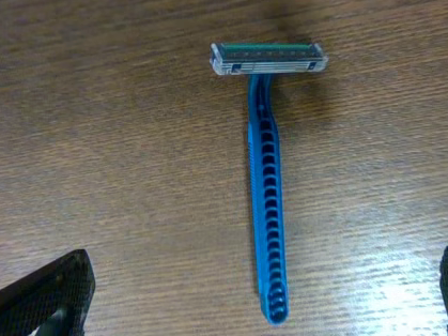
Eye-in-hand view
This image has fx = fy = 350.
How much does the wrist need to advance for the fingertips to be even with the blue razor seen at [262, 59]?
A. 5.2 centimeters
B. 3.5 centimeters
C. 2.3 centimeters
A
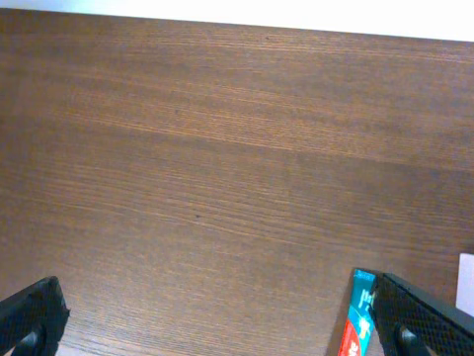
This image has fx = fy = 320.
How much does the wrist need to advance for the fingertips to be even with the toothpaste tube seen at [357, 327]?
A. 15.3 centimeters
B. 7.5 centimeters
A
